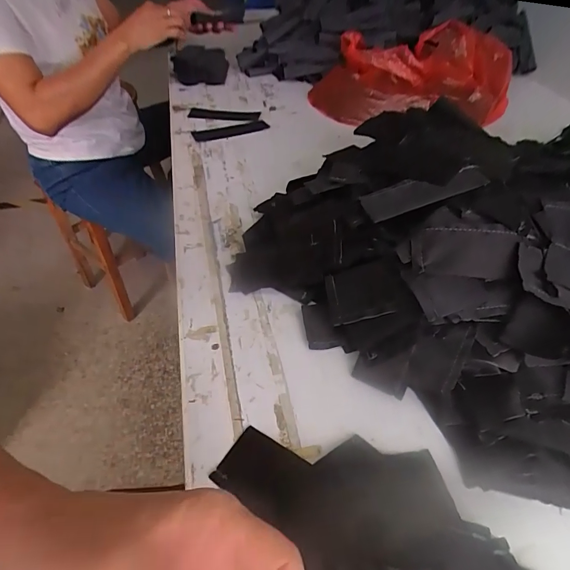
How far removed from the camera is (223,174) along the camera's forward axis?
68.1cm

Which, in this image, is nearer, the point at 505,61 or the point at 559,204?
the point at 559,204

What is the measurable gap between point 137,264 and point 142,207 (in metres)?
0.508

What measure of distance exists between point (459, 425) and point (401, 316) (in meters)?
0.104

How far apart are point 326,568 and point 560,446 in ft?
0.676

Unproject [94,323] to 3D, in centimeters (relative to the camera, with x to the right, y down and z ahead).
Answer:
(-72.2, 14.7, 147.2)

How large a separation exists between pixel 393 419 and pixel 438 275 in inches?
5.29

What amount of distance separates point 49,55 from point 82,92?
0.416 feet

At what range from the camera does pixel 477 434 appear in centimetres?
32.8

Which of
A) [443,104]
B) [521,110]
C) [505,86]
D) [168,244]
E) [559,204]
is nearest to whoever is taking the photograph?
[559,204]

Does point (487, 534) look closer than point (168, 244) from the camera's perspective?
Yes

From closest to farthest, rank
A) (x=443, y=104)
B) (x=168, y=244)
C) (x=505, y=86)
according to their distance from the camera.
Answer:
(x=443, y=104), (x=505, y=86), (x=168, y=244)

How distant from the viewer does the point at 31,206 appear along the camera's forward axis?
85.99 inches

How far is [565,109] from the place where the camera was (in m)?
0.938

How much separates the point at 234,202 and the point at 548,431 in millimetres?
484

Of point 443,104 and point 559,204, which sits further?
point 443,104

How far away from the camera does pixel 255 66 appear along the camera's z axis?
3.423 feet

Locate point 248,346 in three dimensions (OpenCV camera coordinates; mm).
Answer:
(-38, 65, 413)

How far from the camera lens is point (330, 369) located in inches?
15.24

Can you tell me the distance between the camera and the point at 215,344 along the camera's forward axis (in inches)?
16.14

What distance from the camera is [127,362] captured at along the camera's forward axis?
1324mm

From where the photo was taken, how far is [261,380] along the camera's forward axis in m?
0.381

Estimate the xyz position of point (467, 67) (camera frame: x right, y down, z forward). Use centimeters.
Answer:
(35.5, -42.2, 75.6)
